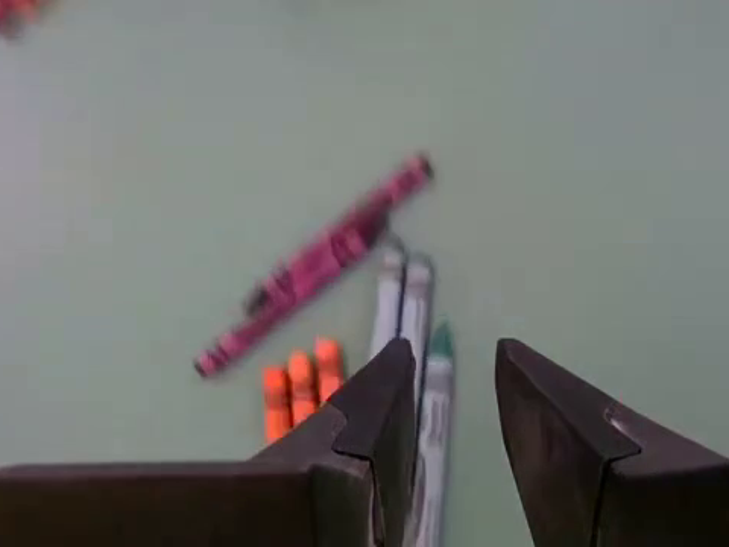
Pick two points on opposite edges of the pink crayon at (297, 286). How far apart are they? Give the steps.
True size ≈ 9.9 cm
Edges: (197, 370), (384, 215)
Apparent size = √((384 - 197)² + (370 - 215)²) = 243 px
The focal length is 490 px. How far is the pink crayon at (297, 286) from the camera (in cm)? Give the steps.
Distance from the camera = focal length × true size / apparent size = 490 × 9.9 / 243 = 20.0 cm
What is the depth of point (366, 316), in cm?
18.9
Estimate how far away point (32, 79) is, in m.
0.28
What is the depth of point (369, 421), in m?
0.07
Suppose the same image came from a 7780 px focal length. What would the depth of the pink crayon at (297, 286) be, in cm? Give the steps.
Distance from the camera = focal length × true size / apparent size = 7780 × 9.9 / 243 = 317.0 cm
